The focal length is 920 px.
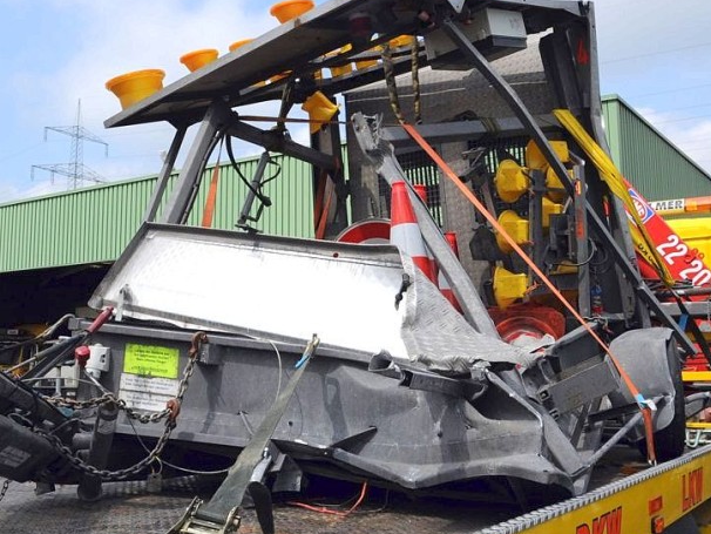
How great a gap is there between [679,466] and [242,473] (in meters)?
2.57

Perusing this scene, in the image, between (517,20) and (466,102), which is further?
(466,102)

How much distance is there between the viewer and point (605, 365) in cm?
330

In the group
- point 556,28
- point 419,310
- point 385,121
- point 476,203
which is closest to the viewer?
point 419,310

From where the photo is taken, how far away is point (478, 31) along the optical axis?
4307 millimetres

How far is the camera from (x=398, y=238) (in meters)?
3.95

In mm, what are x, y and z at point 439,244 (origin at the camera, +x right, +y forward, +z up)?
(364, 4020, 97)

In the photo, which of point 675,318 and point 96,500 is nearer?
point 96,500

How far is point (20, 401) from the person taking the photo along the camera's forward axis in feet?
9.80

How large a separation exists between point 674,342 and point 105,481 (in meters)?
2.65

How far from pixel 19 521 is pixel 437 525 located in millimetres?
1494

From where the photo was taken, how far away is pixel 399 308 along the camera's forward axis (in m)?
3.47

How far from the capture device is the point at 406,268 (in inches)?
140

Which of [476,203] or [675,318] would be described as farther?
[675,318]

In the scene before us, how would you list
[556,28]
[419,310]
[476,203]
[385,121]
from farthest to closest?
[385,121]
[556,28]
[476,203]
[419,310]

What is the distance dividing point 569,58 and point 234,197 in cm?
1394

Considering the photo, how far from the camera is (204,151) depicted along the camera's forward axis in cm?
516

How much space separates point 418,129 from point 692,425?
3.88 meters

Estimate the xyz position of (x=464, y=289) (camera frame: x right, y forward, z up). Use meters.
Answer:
(0.46, 3.95, -0.09)

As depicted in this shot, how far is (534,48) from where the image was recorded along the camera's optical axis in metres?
5.49

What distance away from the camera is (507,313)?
5.16m

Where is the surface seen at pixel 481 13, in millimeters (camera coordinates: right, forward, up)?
(585, 4271, 1176)

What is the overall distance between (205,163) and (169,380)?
1.83m
